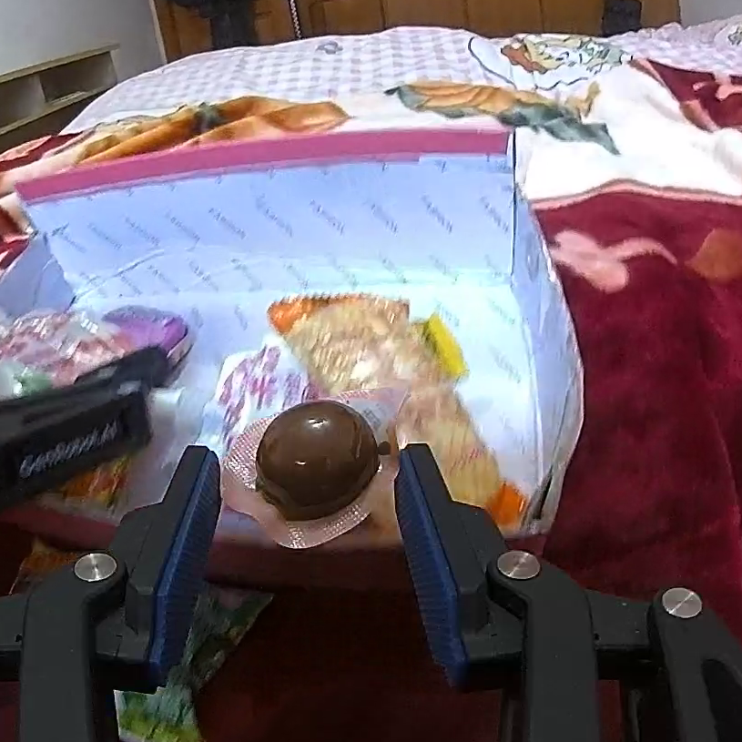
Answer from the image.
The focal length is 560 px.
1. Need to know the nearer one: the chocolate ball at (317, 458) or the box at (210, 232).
The chocolate ball.
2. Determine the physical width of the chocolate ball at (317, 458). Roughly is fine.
28 mm.
